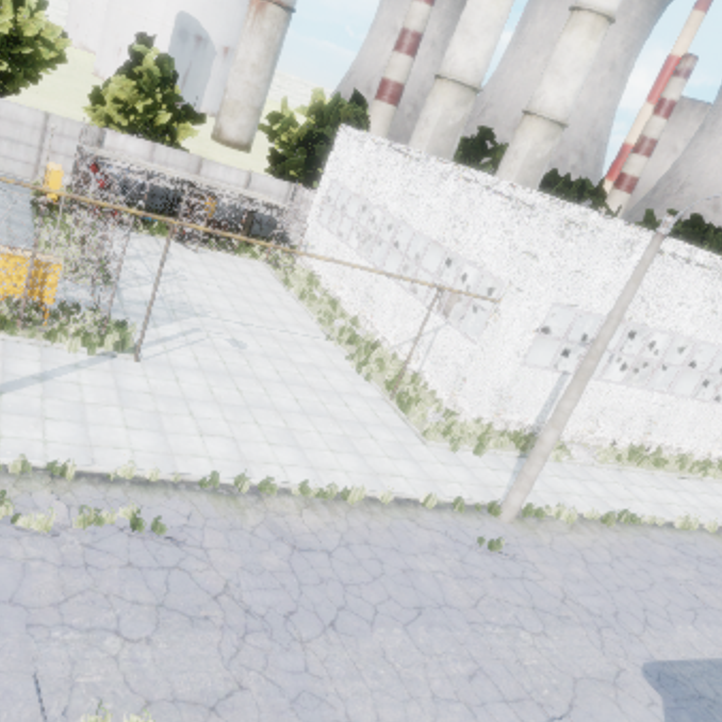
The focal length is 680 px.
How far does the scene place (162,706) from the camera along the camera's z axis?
10008 mm

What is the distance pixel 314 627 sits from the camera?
42.3 feet

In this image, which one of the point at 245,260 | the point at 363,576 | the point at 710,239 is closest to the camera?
the point at 363,576

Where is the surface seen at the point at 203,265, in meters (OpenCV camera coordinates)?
(-7.74, -4.63, 32.16)

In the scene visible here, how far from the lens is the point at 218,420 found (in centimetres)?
1872

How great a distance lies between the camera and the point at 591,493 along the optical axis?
24.3m

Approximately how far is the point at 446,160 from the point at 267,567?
3235 centimetres

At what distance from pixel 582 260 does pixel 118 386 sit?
1585 cm

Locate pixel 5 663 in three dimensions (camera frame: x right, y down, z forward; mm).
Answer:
(-5268, 4474, 9438)

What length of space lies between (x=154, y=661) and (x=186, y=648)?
2.11 ft

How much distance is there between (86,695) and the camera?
9599 mm

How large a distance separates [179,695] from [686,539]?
1883 centimetres

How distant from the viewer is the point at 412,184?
1210 inches

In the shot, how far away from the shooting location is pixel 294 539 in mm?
15149

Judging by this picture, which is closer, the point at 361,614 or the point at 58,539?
the point at 58,539

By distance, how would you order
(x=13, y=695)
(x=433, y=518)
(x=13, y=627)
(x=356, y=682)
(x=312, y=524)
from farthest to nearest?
1. (x=433, y=518)
2. (x=312, y=524)
3. (x=356, y=682)
4. (x=13, y=627)
5. (x=13, y=695)

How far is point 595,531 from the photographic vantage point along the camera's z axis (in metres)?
21.7

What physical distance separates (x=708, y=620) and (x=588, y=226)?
478 inches

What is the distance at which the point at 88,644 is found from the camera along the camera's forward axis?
34.1 feet

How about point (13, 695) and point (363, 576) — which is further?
point (363, 576)

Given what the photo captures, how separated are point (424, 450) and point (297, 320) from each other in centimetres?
988

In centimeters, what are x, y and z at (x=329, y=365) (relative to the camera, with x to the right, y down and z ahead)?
(-136, 17, 2608)

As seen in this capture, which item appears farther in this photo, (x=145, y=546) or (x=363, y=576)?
(x=363, y=576)
